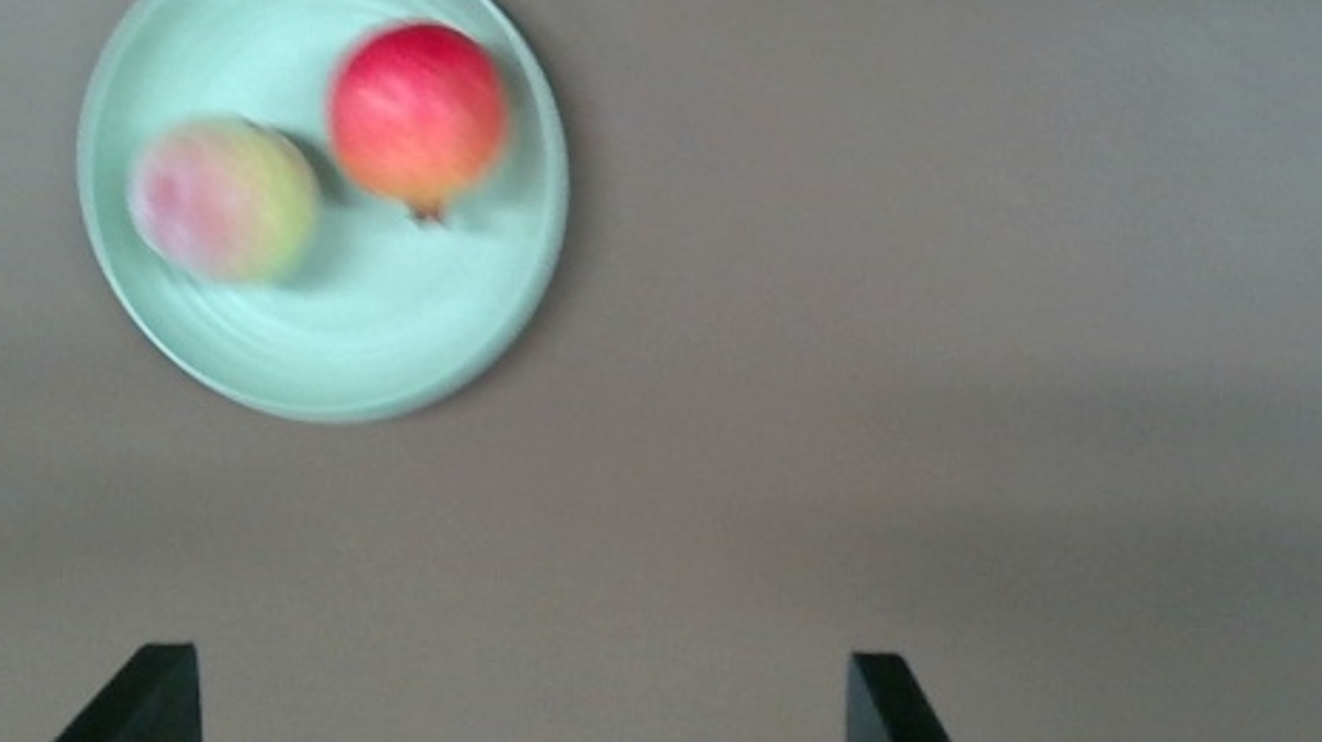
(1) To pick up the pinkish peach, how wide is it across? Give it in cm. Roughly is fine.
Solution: 8
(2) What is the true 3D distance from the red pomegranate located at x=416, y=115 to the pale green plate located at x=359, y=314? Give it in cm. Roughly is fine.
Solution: 12
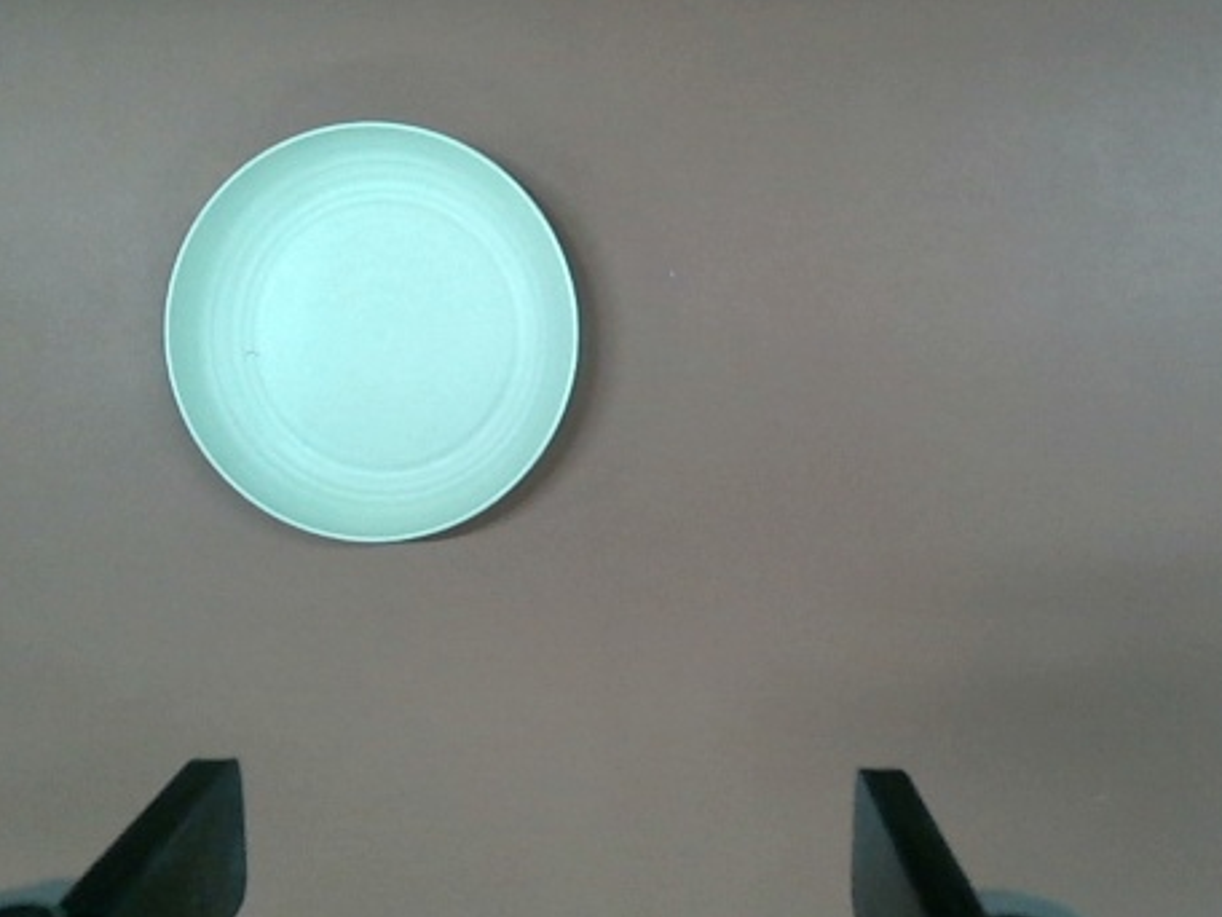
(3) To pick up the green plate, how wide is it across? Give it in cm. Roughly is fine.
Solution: 23
